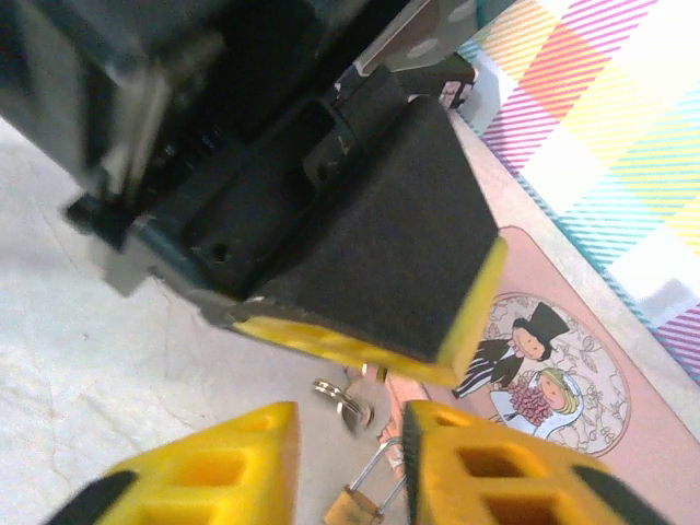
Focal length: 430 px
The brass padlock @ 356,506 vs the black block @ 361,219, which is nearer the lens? The black block.
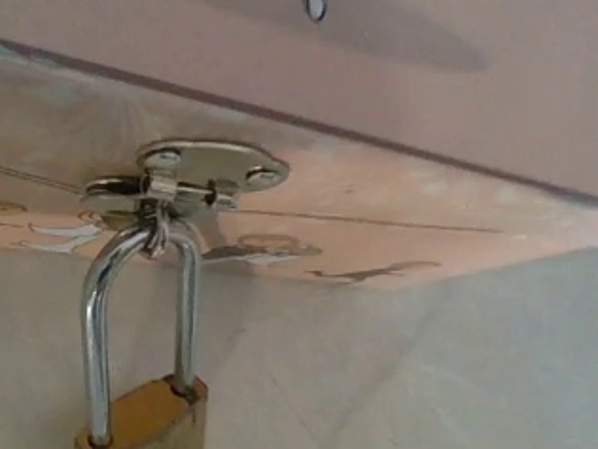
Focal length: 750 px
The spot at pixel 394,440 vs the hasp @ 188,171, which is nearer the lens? The hasp @ 188,171.
